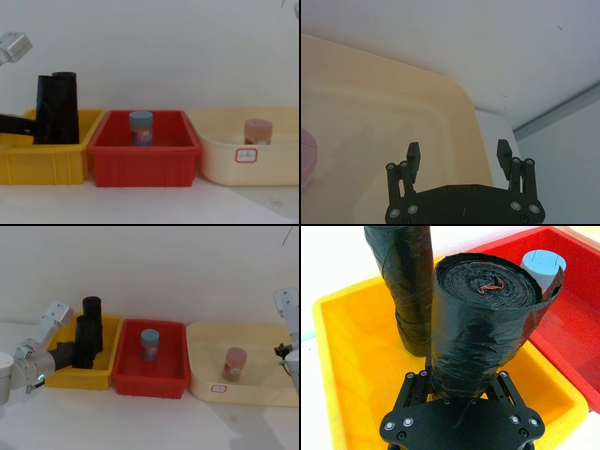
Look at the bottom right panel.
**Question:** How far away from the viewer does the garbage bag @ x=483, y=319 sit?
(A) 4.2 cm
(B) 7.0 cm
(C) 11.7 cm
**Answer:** (B)

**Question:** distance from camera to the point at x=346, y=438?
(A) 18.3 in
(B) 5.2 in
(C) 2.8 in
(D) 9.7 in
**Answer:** (B)

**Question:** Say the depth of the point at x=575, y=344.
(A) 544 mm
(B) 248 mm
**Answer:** (B)

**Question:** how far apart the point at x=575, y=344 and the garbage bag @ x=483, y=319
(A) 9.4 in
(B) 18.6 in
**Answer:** (A)

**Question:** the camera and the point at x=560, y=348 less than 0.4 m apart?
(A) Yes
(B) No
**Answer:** (A)

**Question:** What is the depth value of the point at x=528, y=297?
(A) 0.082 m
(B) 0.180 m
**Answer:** (A)

